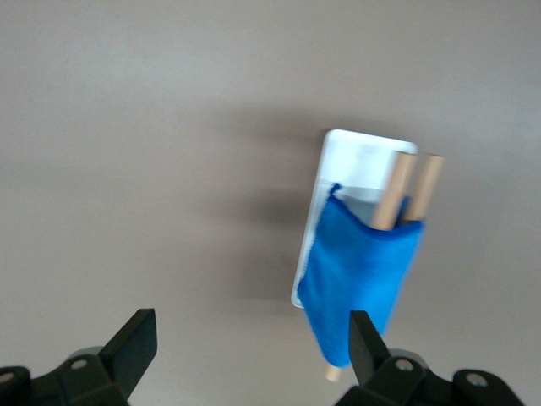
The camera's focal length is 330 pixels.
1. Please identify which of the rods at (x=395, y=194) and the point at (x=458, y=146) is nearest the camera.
rods at (x=395, y=194)
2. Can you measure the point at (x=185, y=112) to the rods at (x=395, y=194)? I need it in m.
0.247
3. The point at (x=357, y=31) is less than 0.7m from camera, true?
Yes.
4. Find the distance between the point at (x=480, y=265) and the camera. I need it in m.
0.454
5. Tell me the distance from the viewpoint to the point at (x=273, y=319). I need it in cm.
46.1
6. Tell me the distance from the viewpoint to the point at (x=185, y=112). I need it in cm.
37.5
